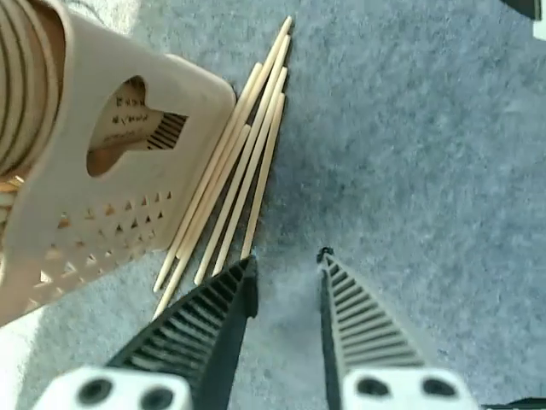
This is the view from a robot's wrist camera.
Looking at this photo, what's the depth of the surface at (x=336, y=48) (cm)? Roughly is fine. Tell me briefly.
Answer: The estimated depth of the surface at (x=336, y=48) from the camera is 25cm.
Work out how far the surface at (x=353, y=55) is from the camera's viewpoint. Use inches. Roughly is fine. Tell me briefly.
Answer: From the lens, the surface at (x=353, y=55) is about 10in away.
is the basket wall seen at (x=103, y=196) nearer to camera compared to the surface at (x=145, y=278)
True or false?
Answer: true
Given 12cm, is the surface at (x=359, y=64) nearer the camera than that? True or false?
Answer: false
